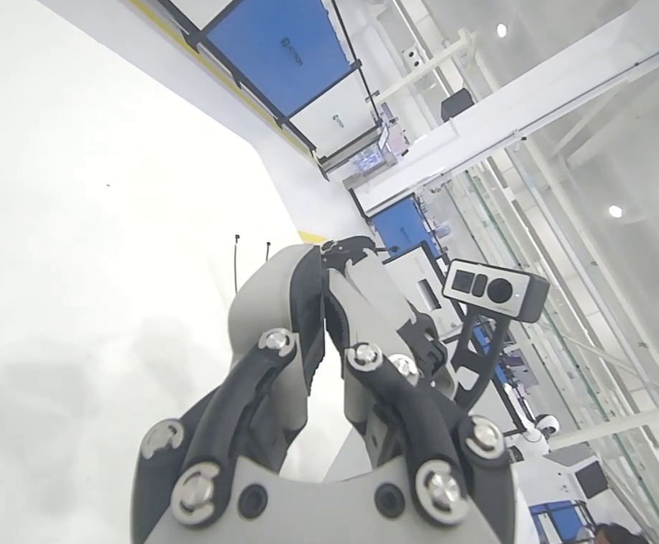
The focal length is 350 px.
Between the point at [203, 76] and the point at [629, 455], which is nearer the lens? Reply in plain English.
For the point at [629, 455] versus the point at [203, 76], closer to the camera is the point at [203, 76].
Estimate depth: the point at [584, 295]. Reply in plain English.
The camera sees the point at [584, 295] at a depth of 4.47 m.
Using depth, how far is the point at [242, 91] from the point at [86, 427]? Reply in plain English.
Measured point to point, the point at [242, 91] and the point at [86, 427] are 2.84 m apart.
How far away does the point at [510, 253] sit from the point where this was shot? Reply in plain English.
Looking through the camera, the point at [510, 253] is about 4.81 m away.
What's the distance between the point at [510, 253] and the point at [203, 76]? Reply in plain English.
The direct distance between the point at [510, 253] and the point at [203, 76] works out to 4.54 m.
